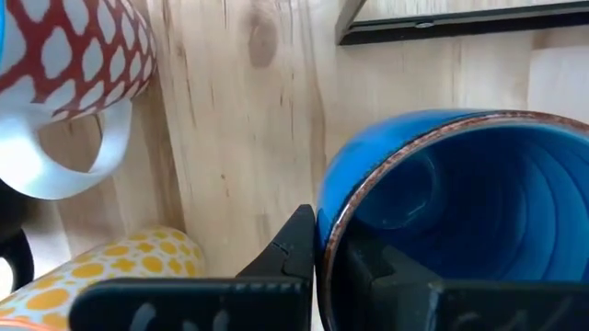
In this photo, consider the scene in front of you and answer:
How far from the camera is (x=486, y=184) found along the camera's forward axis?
12.8cm

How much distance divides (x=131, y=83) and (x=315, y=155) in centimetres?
11.0

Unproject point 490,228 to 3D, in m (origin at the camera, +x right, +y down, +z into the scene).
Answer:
(0.083, 0.026, 0.125)

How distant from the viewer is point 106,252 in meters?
0.149

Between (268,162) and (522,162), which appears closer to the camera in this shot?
(522,162)

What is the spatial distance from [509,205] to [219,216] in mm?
161

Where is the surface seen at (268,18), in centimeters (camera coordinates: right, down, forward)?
(-1.7, -8.7, 17.3)

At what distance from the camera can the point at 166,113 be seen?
0.187 meters

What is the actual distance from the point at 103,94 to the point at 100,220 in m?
0.110

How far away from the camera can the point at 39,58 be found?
9.3 cm

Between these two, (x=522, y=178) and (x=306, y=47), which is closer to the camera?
(x=522, y=178)

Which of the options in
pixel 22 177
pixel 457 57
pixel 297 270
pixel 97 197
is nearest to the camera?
pixel 297 270

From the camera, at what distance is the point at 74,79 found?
11.2 cm

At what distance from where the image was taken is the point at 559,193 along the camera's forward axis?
0.102 metres

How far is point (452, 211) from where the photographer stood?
0.143 meters

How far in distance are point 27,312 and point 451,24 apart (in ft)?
0.771

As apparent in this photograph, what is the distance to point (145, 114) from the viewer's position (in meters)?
0.188
